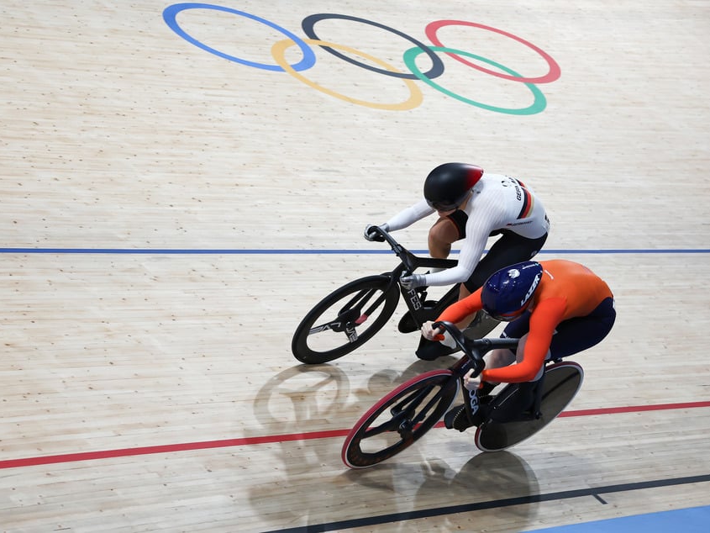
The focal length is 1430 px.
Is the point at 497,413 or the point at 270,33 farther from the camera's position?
the point at 270,33

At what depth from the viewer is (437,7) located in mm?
16499

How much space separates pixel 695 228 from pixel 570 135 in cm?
197

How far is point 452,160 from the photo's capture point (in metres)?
11.6

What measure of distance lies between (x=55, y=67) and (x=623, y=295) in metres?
4.70

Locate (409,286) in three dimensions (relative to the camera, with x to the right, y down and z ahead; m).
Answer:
(0.24, 0.09, 6.26)

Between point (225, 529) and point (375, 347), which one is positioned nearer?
point (225, 529)

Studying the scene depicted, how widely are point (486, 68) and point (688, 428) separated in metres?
7.68

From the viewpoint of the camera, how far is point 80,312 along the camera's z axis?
7.31 m

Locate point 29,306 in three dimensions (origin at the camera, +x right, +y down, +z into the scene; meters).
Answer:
(-1.64, 0.20, 7.24)

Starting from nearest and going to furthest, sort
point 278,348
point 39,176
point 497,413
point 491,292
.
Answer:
point 491,292, point 497,413, point 278,348, point 39,176

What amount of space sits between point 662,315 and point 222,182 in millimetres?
3087

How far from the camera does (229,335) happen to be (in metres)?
7.49

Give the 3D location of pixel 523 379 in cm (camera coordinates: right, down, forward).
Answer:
(63, 42, 539)

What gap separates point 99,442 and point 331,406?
1306 mm

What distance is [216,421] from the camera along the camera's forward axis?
6.44 meters

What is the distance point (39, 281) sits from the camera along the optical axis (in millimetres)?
7567

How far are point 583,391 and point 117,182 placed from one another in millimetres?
3387

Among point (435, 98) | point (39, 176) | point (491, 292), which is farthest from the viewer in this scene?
point (435, 98)

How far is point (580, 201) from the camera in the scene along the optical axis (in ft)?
37.7

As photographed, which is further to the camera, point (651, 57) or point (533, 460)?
point (651, 57)

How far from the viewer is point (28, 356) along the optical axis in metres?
6.66

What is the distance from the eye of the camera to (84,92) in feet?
35.3
